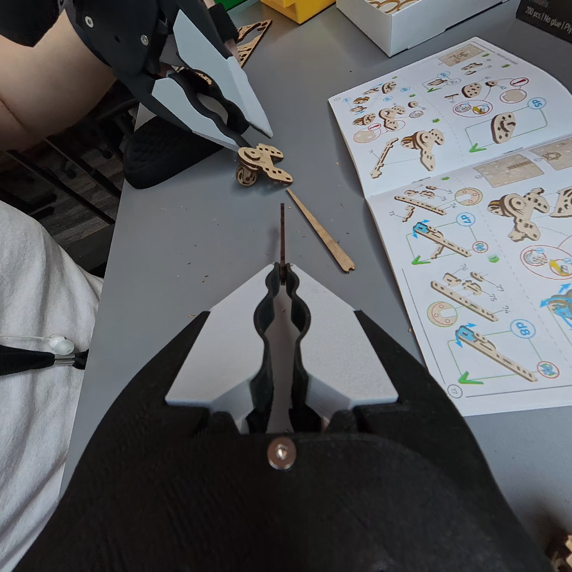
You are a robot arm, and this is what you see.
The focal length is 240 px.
Relative to the camera, the instruction booklet @ x=464, y=216 sits at a depth of 15.4 cm.
Straight-line distance, the spot at pixel x=102, y=291 to the slotted wooden strip @ x=282, y=235: 20.2 cm.
Given the wooden assembly @ x=263, y=164 and the spot at pixel x=542, y=294, the farther one from the lens is the wooden assembly @ x=263, y=164.
Measured from the camera, the grey counter @ x=173, y=247 is 24.0 cm away.
